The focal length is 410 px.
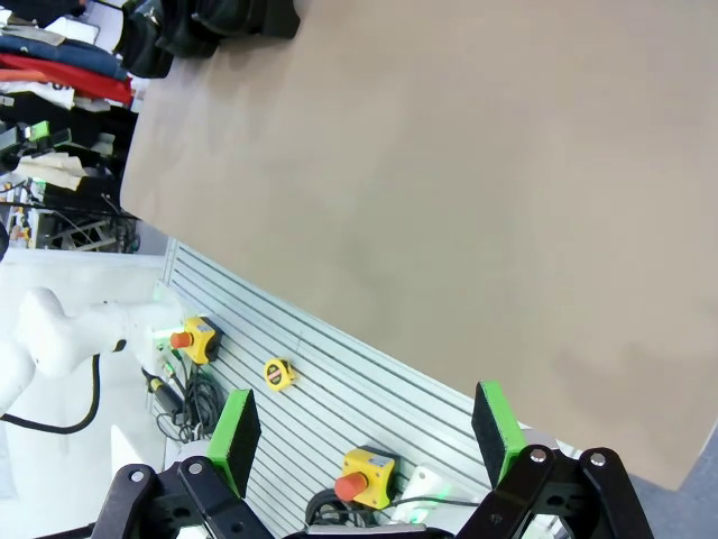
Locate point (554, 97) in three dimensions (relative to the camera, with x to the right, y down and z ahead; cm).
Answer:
(20.0, -18.3, 35.2)

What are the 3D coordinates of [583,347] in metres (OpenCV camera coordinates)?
(0.213, 0.065, 0.340)

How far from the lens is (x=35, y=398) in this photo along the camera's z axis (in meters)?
1.528

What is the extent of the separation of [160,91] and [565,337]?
0.939 m

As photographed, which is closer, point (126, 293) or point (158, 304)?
point (158, 304)

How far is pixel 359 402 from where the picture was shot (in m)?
0.649

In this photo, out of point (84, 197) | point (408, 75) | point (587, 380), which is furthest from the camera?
point (84, 197)

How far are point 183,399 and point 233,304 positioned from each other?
11.85 inches

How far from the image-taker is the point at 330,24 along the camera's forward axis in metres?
0.520

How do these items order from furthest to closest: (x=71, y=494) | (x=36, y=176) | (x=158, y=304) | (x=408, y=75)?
(x=71, y=494), (x=36, y=176), (x=158, y=304), (x=408, y=75)

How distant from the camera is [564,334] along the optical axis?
0.352 meters

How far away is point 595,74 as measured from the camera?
325mm

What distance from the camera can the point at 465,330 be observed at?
41.1cm

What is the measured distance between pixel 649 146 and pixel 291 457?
76.5cm

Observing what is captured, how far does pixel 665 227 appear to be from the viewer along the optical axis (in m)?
0.294

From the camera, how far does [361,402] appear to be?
0.647 m

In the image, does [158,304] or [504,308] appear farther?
[158,304]

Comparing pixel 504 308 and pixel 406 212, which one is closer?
pixel 504 308

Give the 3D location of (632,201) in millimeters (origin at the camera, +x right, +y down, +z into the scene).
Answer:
(254, -71, 313)

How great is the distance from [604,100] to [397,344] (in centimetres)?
34.4

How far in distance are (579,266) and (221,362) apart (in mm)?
756

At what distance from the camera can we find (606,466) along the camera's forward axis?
0.086 m

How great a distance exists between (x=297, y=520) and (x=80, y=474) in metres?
1.924
